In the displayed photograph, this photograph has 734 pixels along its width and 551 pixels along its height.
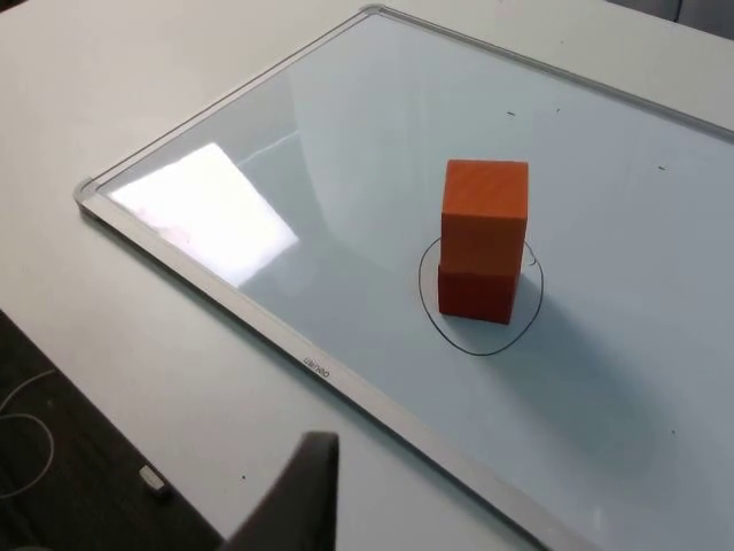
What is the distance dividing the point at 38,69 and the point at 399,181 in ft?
1.44

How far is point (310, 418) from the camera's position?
0.44m

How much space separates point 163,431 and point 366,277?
17.5cm

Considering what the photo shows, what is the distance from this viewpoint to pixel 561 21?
2.422 ft

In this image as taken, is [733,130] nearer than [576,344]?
No

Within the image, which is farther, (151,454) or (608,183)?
(608,183)

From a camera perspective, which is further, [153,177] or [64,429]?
[64,429]

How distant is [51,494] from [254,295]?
986mm

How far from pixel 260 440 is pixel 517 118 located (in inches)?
14.43

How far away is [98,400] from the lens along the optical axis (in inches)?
18.22

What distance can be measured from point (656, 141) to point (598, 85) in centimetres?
9.2

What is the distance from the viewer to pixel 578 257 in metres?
0.51

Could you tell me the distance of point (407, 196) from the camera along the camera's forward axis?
562mm

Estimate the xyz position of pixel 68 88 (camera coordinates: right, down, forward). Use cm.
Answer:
(-30.3, -21.1, 71.9)

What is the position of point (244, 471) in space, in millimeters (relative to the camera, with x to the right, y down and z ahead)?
(-73, 105, 420)

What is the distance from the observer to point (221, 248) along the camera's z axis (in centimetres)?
54.2

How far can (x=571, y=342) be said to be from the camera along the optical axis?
0.46 meters

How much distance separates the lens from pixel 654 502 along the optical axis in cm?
38.7

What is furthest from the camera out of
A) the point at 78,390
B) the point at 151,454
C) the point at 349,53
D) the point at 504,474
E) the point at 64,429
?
the point at 64,429

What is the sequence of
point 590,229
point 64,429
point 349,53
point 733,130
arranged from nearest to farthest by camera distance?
point 590,229 < point 733,130 < point 349,53 < point 64,429

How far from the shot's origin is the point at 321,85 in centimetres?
68.0

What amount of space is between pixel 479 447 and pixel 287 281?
188mm

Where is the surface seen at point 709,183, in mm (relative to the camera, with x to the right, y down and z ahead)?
(266, -88, 548)
